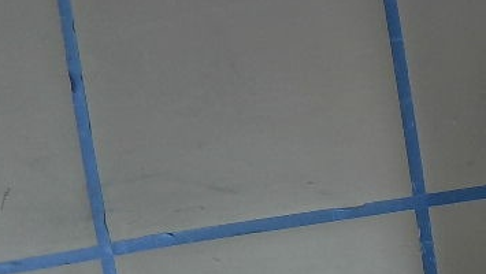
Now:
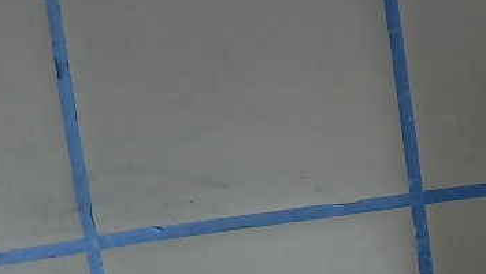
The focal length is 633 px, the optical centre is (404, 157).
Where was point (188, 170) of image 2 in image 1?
[198, 177]
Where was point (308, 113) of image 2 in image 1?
[314, 119]
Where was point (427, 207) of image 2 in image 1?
[430, 209]
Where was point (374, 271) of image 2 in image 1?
[380, 273]
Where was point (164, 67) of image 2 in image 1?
[175, 78]
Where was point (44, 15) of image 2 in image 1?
[59, 30]
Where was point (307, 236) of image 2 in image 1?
[314, 239]
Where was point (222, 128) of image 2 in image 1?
[231, 135]
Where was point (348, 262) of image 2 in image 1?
[354, 264]
